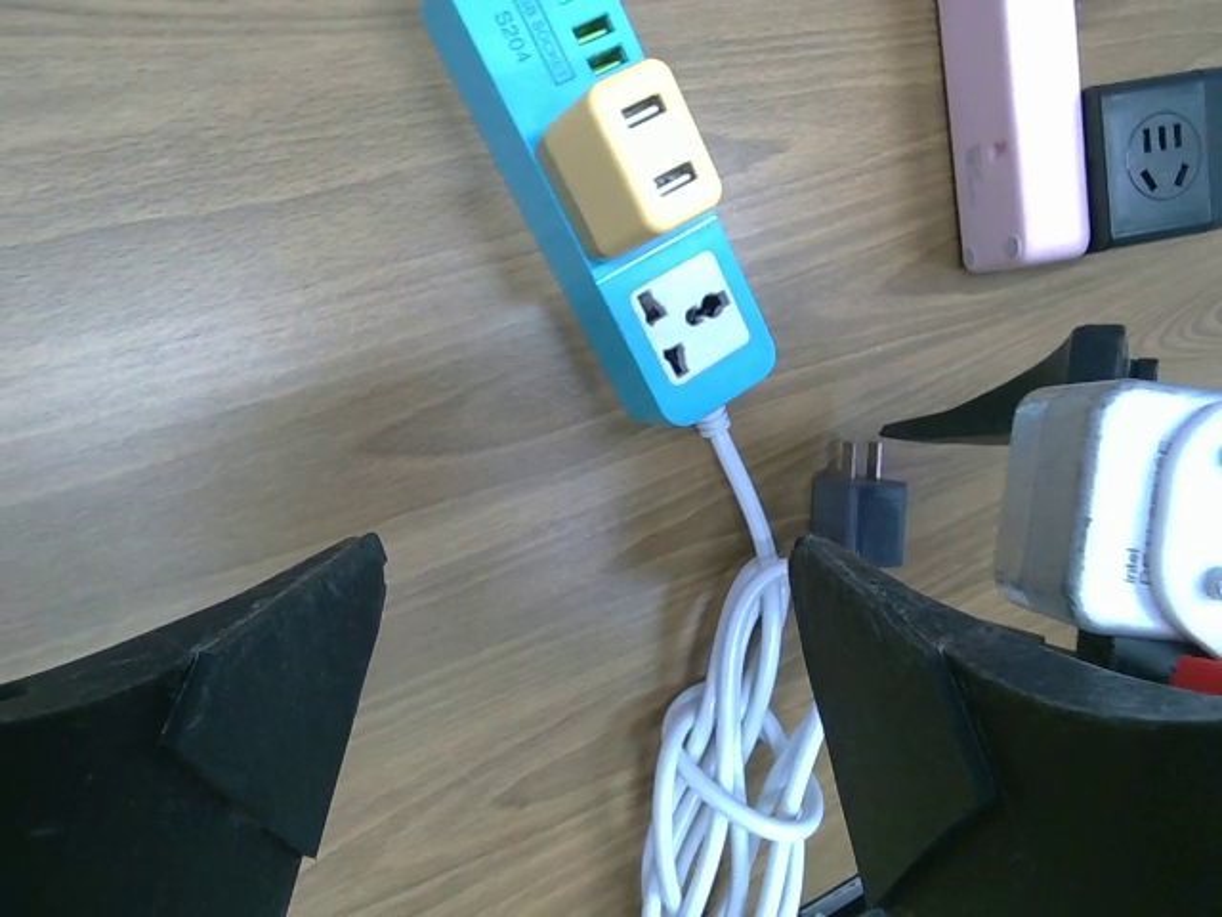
Quick one: is the yellow adapter under 1.8 centimeters wide? Reply YES or NO.
NO

Give an estimate of the distance between the yellow adapter at (631, 153) and the plug at (860, 512). Give it in centimeters. Just the number.
16.3

How do the yellow adapter and the plug compare, which is closer to the camera?
yellow adapter

